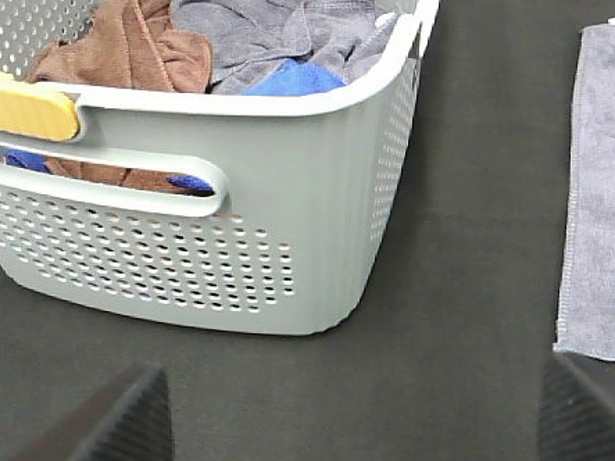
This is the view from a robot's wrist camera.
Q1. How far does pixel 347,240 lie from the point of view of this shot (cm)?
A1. 34.5

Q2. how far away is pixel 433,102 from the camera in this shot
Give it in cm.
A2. 54.2

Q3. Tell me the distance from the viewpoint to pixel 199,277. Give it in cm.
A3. 35.9

